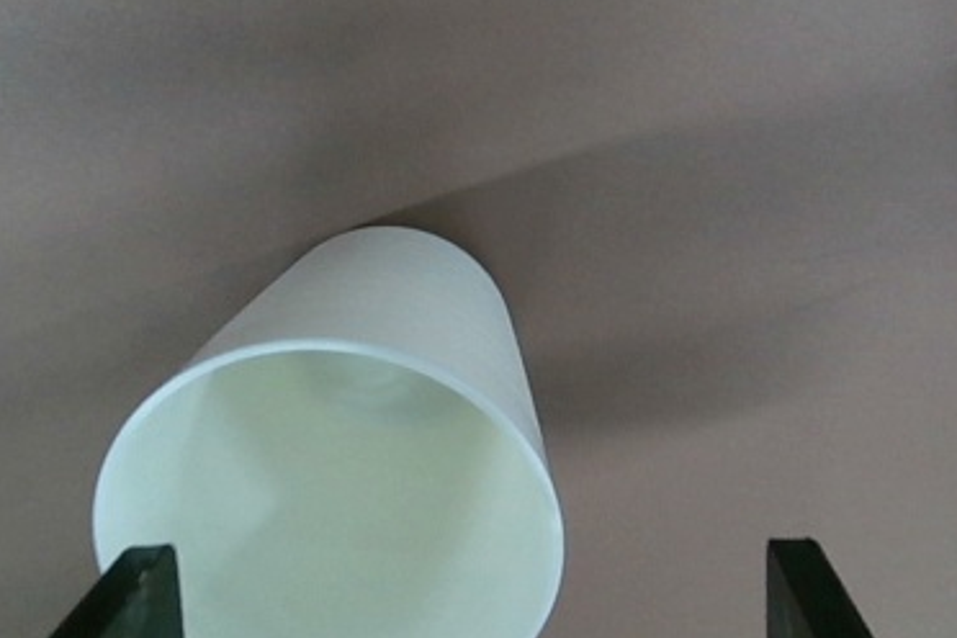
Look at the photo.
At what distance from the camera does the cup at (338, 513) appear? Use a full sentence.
The cup at (338, 513) sits 21.4 cm from the camera.

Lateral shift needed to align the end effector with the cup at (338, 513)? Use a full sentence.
The side offset from the fingertips to the cup at (338, 513) works out to 3.2 cm left.

